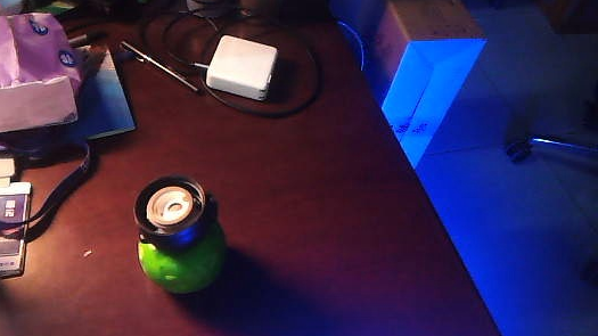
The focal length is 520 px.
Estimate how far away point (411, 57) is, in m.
0.732
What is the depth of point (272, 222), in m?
0.561
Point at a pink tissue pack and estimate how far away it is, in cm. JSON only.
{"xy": [24, 68], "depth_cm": 54.8}
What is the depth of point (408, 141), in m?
0.889
